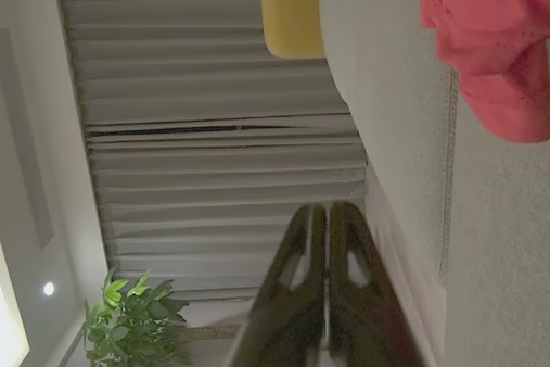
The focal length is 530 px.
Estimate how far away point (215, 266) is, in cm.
424.4
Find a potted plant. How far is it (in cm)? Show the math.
Pixel: (135, 321)
Edge pixels: (90, 366), (175, 298)
Size in the image = sqrt((175 - 90)^2 + (366 - 298)^2) = 109 px
Real size: about 73.4 cm
Depth = focal length * real size / size in the image = 530 * 73.4 / 109 = 356.9 cm
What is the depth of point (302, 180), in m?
4.015
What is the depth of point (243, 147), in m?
3.912
